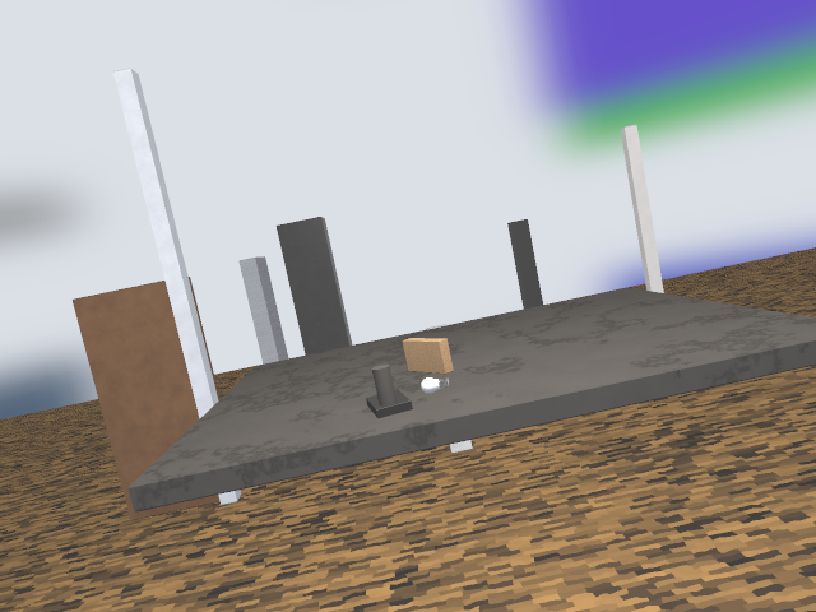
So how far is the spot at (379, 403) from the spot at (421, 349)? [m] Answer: 0.183 m
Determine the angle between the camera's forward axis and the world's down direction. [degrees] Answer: 84°
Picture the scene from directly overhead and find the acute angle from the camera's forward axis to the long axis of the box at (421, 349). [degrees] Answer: 36°
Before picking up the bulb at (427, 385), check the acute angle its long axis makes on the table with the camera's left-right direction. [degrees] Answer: 7°
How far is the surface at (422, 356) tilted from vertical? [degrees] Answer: 0°
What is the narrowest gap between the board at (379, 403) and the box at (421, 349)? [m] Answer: 0.100 m
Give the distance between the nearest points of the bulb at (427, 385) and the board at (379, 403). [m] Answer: 0.026 m
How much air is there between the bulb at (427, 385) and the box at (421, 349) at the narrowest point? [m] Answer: 0.082 m
